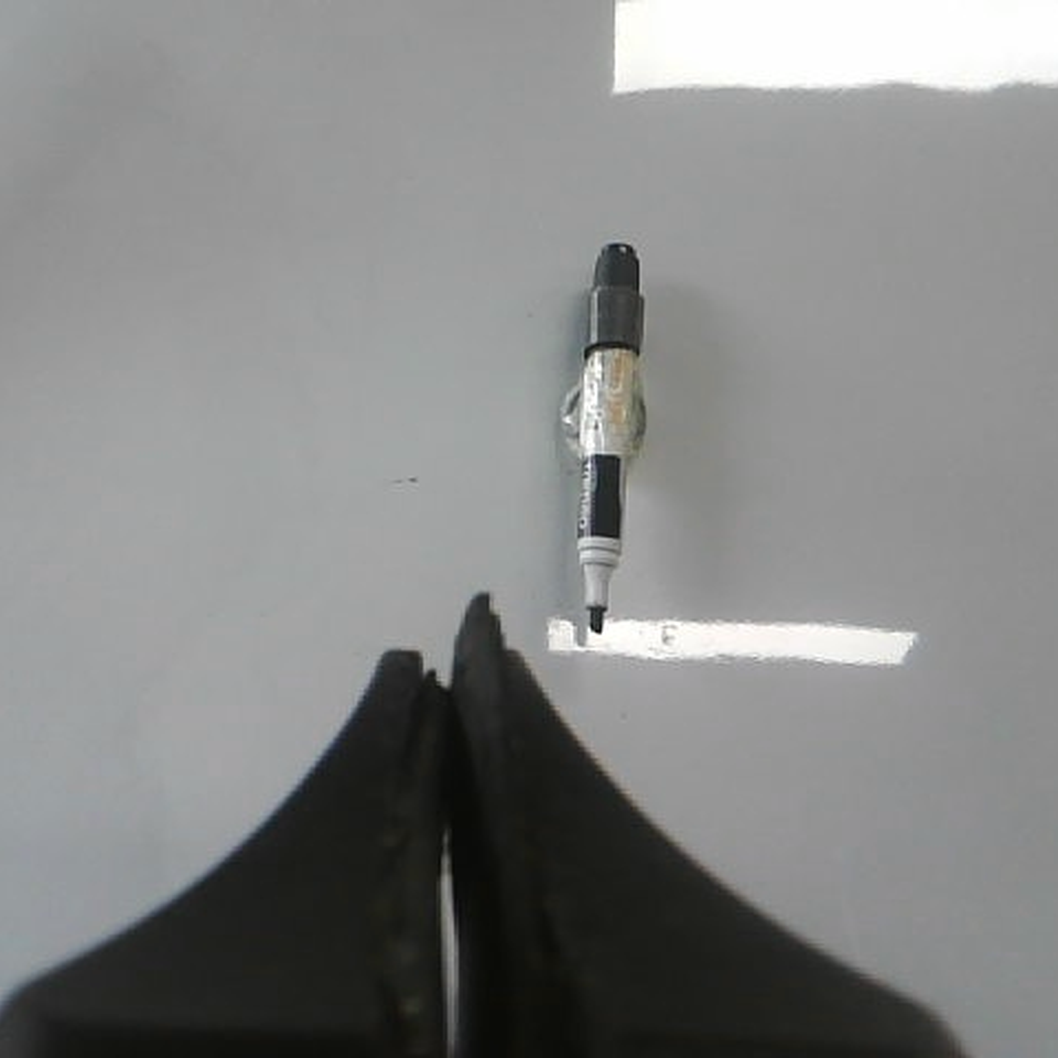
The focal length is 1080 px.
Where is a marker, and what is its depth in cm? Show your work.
Pixel: (613, 406)
Edges: (611, 245), (611, 574)
Span in pixels = 574 - 245 = 329 px
True span ~ 11.7 cm
Distance = focal length * true span / span in pixels = 1080 * 11.7 / 329 = 38.4 cm
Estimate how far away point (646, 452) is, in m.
0.385
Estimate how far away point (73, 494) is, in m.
0.382
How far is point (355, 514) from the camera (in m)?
0.380
